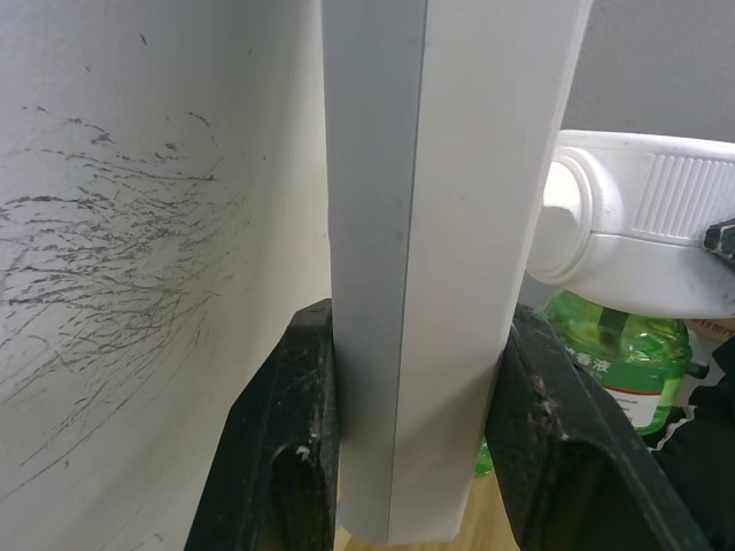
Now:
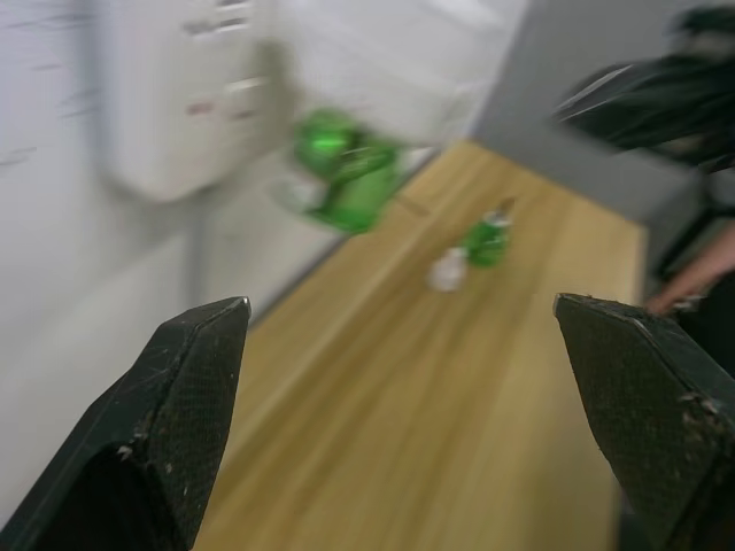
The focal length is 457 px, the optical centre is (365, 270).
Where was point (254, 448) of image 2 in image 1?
out of view
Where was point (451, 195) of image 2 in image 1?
hidden
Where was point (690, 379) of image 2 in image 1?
on the gripper
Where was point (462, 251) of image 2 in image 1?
hidden
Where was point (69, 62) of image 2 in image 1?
out of view
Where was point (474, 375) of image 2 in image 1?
out of view
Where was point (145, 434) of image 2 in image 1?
on the gripper
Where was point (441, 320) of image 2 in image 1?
out of view
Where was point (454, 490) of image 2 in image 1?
out of view
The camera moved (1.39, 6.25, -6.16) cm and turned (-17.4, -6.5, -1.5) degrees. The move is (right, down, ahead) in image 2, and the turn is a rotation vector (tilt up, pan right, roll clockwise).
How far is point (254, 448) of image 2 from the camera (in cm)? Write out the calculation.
Match in image 1: out of view, so can't triangulate
Estimated depth ≈ 29.6 cm
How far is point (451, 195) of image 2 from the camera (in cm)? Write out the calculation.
Match in image 1: hidden, so can't triangulate
Estimated depth ≈ 56.5 cm
